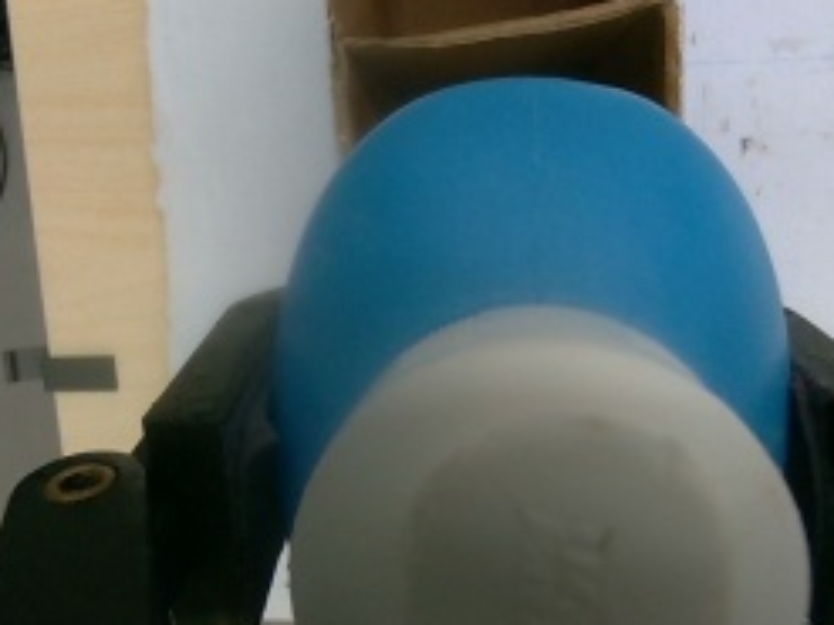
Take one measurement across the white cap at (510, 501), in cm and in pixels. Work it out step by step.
True size ~ 3.8 cm
Endpoints: (305, 501), (791, 501)
Size in the image = 791 - 305 = 486 px
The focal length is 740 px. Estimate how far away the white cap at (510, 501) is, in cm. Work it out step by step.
Depth = focal length * true size / size in the image = 740 * 3.8 / 486 = 5.8 cm
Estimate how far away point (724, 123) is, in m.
0.366
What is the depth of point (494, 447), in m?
0.055
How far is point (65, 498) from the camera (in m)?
0.067
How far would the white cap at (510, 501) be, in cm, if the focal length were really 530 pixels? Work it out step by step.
Depth = focal length * true size / size in the image = 530 * 3.8 / 486 = 4.1 cm
